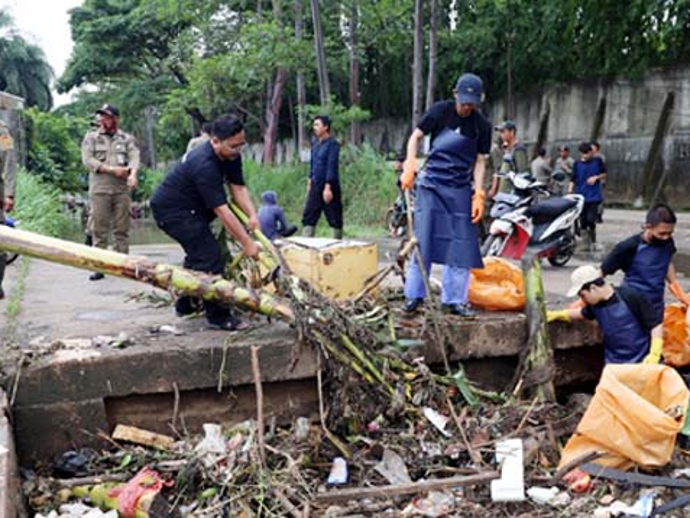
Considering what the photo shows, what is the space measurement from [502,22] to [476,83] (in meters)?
14.0

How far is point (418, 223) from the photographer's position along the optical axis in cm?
419

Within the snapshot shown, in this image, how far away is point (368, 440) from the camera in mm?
3505

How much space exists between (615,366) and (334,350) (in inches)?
59.6

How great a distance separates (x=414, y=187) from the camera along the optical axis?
447cm

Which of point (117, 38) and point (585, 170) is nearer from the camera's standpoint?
point (585, 170)

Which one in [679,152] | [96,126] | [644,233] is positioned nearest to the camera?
[644,233]

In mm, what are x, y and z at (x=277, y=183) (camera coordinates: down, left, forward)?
(-1853, 1647, 16220)

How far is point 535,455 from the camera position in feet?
11.6

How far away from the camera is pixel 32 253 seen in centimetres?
331

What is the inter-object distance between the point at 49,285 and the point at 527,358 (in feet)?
13.0

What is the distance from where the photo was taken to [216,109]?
1987 cm

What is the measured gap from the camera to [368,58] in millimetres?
19528

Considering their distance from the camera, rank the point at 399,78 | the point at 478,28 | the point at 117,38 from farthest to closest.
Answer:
the point at 117,38 > the point at 399,78 > the point at 478,28

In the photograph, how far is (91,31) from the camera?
25726 millimetres

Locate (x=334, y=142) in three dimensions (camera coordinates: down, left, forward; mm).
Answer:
(-1256, 105, 7131)

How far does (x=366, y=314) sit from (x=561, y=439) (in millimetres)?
1357

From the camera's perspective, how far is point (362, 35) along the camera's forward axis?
1515cm

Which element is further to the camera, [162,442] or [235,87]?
[235,87]

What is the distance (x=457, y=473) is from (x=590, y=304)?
1414 millimetres

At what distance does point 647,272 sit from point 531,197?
2.57m

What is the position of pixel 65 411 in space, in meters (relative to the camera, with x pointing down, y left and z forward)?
(0.74, 1.35, 3.30)
